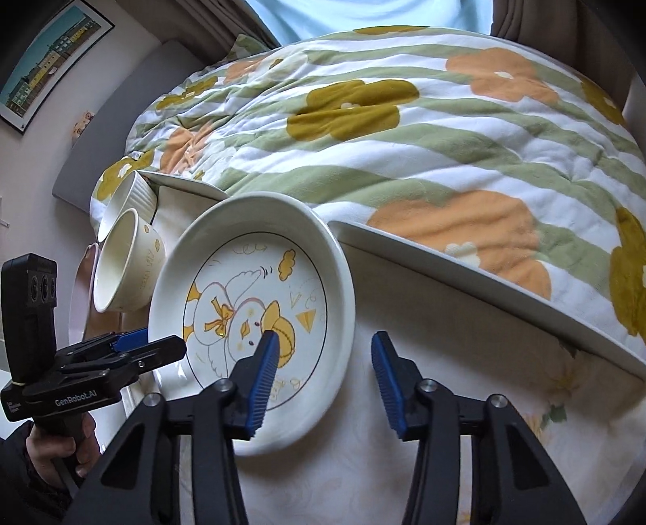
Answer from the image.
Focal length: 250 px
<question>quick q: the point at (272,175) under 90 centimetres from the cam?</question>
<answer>yes</answer>
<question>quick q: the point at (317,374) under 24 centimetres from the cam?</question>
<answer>yes</answer>
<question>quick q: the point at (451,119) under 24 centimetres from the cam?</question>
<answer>no</answer>
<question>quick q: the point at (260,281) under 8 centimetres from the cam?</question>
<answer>no</answer>
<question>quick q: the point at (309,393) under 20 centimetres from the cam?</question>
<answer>yes</answer>
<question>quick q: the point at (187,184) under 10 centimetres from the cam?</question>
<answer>no</answer>
